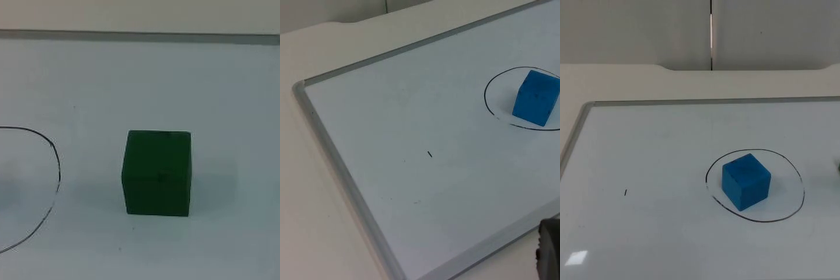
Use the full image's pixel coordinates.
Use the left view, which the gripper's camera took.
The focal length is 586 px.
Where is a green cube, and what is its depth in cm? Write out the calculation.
Pixel: (157, 173)
Edge pixels: (155, 215), (158, 131)
Span in the image = sqrt((158 - 155)**2 + (215 - 131)**2) = 84 px
Physical span ~ 6.6 cm
Depth = focal length * physical span / span in the image = 586 * 6.6 / 84 = 46.0 cm
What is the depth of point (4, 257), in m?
0.448
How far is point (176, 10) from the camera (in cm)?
65.3
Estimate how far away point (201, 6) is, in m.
0.656
